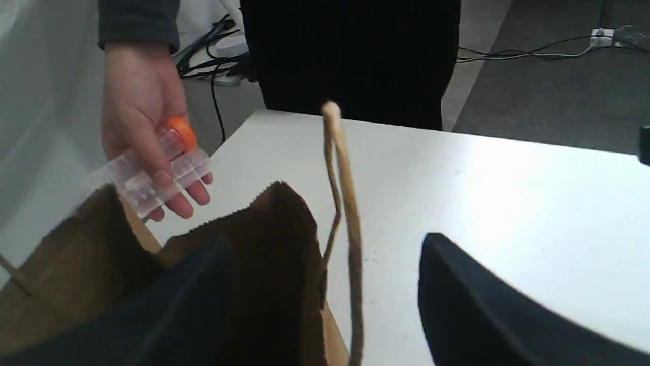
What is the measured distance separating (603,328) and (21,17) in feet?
3.28

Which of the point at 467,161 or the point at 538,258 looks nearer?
the point at 538,258

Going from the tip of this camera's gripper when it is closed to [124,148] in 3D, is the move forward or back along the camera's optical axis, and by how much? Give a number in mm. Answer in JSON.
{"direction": "forward", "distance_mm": 303}

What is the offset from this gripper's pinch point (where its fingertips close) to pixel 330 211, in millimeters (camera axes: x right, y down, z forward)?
(12, 42, 467)

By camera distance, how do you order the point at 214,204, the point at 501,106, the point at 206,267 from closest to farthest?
the point at 206,267 < the point at 214,204 < the point at 501,106

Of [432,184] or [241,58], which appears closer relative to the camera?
[432,184]

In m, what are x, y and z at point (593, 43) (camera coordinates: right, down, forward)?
(1.196, -0.490, 2.011)

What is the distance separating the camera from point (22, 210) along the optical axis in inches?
35.53

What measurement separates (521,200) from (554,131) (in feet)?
4.21

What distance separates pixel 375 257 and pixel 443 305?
0.42m

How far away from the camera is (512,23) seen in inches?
91.77

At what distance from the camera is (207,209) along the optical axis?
2.125 ft

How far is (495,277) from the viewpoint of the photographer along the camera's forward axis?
0.09m

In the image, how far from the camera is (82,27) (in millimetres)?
992

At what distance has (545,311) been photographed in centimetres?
8.2

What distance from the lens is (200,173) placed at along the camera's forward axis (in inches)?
17.70

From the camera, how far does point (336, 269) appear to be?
51.8 centimetres

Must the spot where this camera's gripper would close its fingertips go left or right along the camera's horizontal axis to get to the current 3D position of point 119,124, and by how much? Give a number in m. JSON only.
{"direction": "left", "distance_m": 0.181}

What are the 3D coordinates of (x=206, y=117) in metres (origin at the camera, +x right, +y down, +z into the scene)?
(-0.339, -0.117, 1.371)

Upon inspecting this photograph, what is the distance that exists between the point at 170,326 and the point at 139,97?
372 millimetres

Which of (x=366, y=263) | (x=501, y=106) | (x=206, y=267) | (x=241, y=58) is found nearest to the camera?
(x=206, y=267)

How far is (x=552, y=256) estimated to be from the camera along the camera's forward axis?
1.538 feet

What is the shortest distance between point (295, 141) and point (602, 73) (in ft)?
5.41

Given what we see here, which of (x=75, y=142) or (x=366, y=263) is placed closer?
(x=366, y=263)

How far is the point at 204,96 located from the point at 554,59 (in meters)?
1.54

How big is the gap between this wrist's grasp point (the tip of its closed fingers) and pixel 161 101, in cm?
35.4

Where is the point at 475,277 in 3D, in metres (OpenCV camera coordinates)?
(0.032, 0.025, 0.094)
